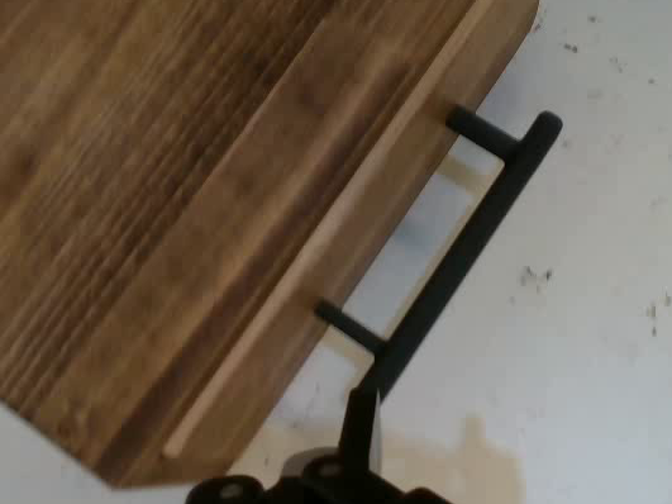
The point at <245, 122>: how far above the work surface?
0.140 metres.
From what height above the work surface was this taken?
0.452 metres.
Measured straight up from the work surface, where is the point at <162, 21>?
0.141 metres.
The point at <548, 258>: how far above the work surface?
0.000 metres.
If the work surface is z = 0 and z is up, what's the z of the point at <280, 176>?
0.139 metres.
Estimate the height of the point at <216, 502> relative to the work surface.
0.331 metres.
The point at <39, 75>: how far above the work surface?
0.141 metres.
